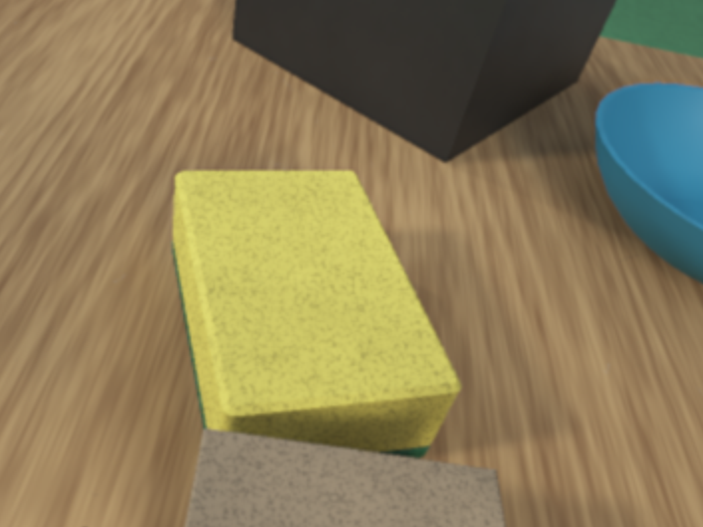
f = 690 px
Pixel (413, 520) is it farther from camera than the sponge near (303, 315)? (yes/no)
No
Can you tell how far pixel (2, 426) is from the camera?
I'd say 7.8 inches.
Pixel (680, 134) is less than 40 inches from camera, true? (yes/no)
Yes
